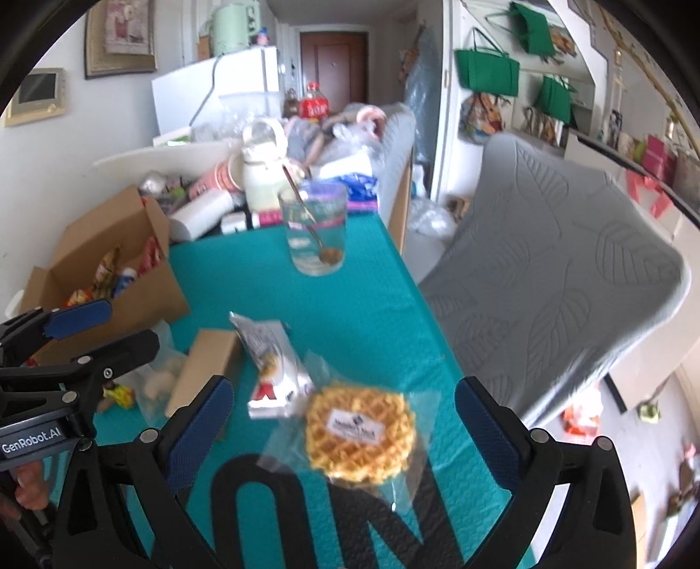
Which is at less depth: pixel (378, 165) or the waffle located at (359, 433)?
the waffle located at (359, 433)
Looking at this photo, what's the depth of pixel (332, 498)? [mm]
~168 millimeters
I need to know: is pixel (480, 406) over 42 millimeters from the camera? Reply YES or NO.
YES
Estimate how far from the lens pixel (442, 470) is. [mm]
~179 millimeters
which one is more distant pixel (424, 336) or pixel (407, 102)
pixel (407, 102)
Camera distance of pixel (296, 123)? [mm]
~565 millimeters
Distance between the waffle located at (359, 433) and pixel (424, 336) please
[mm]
~138 millimeters
